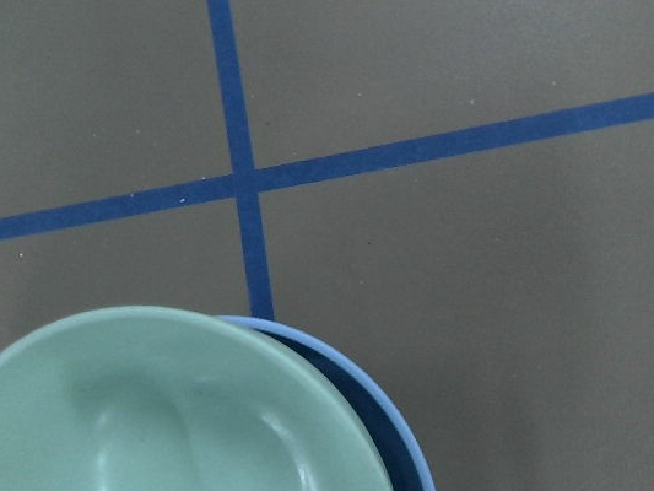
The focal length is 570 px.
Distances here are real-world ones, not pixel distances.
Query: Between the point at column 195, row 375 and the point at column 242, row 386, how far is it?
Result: 0.016 meters
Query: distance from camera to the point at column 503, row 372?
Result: 0.214 meters
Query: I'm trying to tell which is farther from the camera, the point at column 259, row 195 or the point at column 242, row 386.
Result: the point at column 259, row 195
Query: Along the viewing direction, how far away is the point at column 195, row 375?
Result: 0.193 meters
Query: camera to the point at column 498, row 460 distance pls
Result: 0.212 meters
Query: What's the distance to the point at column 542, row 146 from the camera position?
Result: 0.217 meters
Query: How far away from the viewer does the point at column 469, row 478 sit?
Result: 0.214 meters
